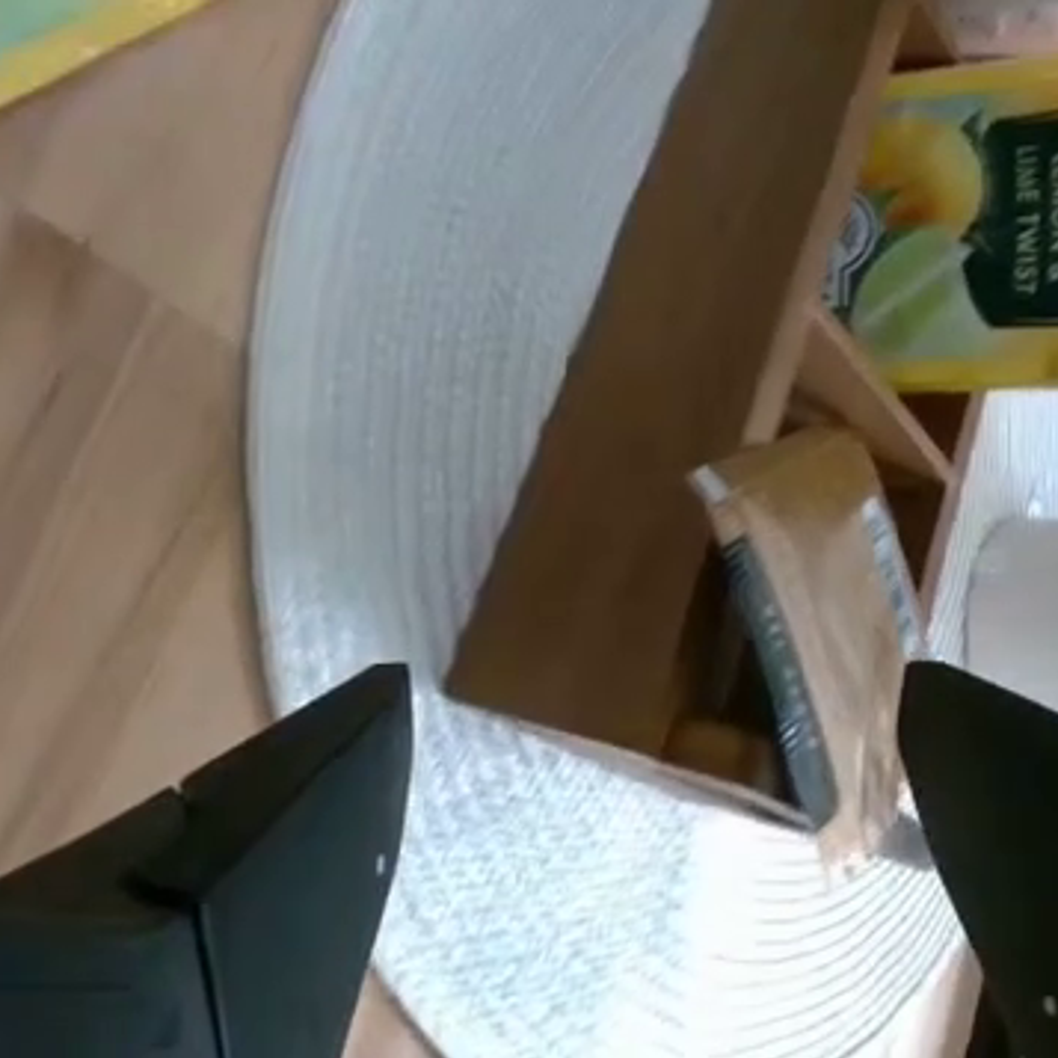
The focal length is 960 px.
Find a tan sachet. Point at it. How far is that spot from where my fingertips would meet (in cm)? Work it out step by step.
Where the fingertips would meet: at (674, 700), depth ≈ 10.9 cm
Tan sachet: at (792, 493), depth ≈ 15.5 cm
Ahead = object depth - fingertip depth = 15.5 - 10.9 = 4.6 cm
Right of the fingertips ≈ 2.4 cm
Down from the fingertips ≈ -2.6 cm
Distance = sqrt(ahead^2 + right^2 + down^2) = sqrt(4.6^2 + 2.4^2 + (-2.6)^2) = 5.8 cm
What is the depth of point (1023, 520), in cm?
34.7
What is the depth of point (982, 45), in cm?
20.0
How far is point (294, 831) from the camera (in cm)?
7.2
